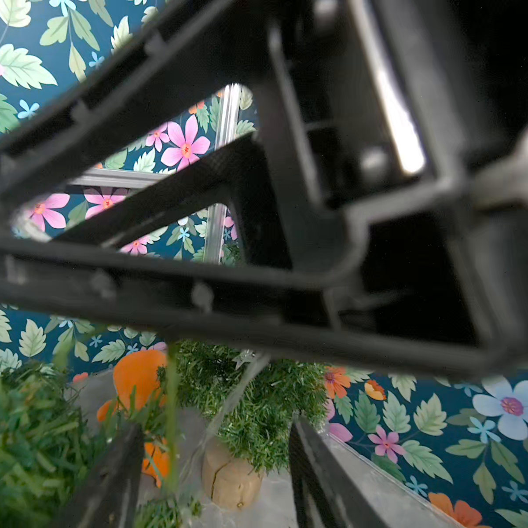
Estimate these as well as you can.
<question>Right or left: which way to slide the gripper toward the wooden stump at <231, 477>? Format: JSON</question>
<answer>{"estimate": "right"}</answer>
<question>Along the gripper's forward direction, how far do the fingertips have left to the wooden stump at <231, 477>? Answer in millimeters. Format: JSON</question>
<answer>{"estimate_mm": 182}</answer>
